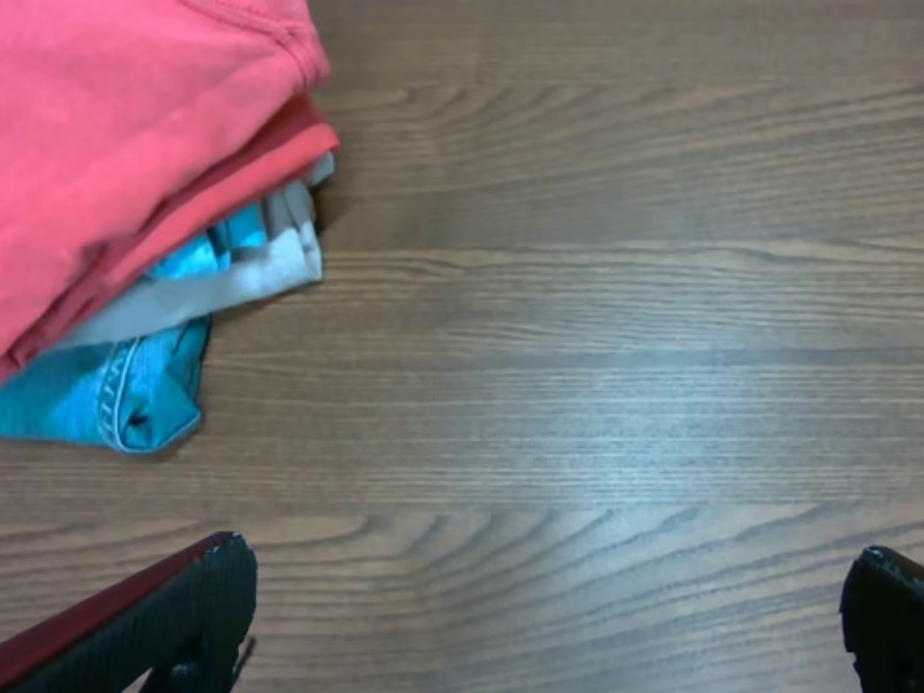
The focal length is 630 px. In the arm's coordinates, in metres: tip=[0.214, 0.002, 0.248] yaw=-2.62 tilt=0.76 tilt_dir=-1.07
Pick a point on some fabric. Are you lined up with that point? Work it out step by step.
Fabric: at (104, 395)
Spot straight below the gripper: (540, 552)
Error right in the image ~ -0.228 m
Error up in the image ~ 0.075 m
Image right, in the arm's axes = (cos(yaw), sin(yaw)) = (cos(-2.62), sin(-2.62)) = (-0.867, -0.498)
Image up, in the arm's axes = (-sin(yaw), cos(yaw)) = (0.498, -0.867)
Move = error right * image right + error up * image up = -0.228 * (-0.867, -0.498) + 0.075 * (0.498, -0.867) = (0.235, 0.049) m
Target = tip + move = (0.214, 0.002) + (0.235, 0.049) = (0.449, 0.051) m
Length of the move = sqrt(0.235**2 + 0.049**2) = 0.240 m
Lined up (within 0.02 m)? 0.240 >= 0.02, so no
